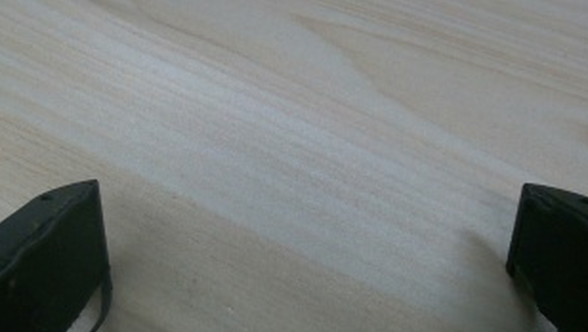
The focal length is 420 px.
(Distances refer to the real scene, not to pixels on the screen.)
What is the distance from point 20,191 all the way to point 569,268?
0.400ft

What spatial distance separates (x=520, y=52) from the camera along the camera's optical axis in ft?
0.432

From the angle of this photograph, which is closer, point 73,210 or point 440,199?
point 73,210

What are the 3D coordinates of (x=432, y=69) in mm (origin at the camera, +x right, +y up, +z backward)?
(41, 29, -127)

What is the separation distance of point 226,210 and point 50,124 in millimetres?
57

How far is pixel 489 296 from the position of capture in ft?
0.318

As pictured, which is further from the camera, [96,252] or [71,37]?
[71,37]

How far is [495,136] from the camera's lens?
0.117 meters

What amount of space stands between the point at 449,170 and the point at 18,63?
13.0 cm

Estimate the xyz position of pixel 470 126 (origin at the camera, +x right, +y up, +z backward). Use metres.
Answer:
(0.049, 0.011, -0.118)

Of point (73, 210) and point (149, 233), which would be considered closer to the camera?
point (73, 210)

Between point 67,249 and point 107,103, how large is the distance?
0.061 metres

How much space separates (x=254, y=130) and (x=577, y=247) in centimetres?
7.6

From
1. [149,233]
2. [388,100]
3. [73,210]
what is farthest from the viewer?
[388,100]

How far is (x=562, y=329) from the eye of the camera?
7.6cm

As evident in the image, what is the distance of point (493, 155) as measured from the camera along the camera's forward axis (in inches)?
4.50

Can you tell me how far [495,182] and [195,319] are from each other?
0.082 metres

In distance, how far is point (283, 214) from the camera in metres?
0.103

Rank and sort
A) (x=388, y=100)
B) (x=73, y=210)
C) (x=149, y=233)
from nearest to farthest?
1. (x=73, y=210)
2. (x=149, y=233)
3. (x=388, y=100)

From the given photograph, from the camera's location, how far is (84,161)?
0.353ft

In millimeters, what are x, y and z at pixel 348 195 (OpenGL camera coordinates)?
(14, -8, -107)

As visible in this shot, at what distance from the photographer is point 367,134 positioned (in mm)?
115

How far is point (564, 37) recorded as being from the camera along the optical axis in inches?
5.34
